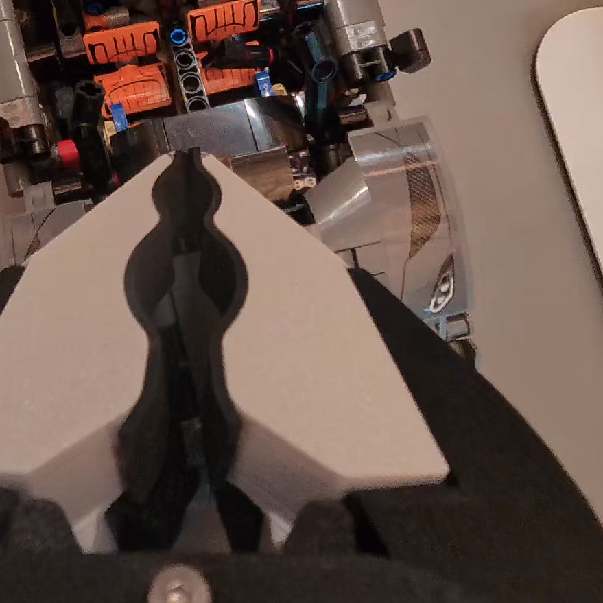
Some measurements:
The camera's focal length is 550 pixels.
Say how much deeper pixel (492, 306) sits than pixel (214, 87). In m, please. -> About 0.051 m.
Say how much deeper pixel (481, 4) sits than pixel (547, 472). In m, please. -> About 0.151 m.
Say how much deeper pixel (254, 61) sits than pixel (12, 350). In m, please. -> About 0.086 m.
